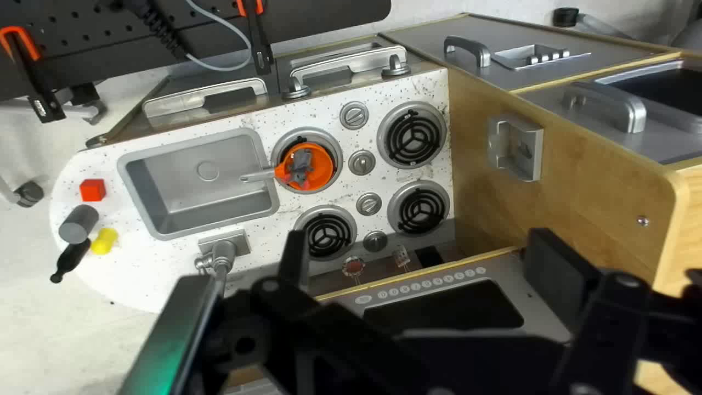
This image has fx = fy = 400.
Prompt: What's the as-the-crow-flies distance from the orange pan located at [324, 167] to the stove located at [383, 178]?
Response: 5 inches

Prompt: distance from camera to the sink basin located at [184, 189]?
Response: 32 inches

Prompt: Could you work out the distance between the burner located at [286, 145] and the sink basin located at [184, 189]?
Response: 10 inches

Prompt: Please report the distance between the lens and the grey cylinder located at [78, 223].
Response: 26 inches

